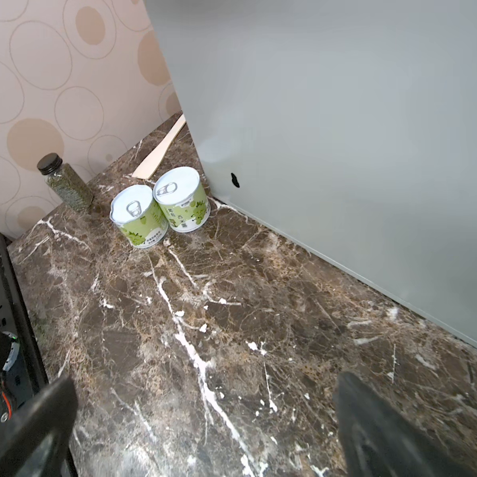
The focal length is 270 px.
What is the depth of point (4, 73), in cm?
48.7
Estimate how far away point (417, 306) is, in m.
0.261
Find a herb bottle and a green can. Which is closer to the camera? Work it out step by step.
Herb bottle: pixel (63, 179), depth ≈ 49.3 cm
Green can: pixel (140, 221), depth ≈ 39.5 cm
Compare the depths: 39.5 < 49.3
Closer: green can
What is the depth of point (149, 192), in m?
0.413
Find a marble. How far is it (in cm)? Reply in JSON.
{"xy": [203, 335], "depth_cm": 32.2}
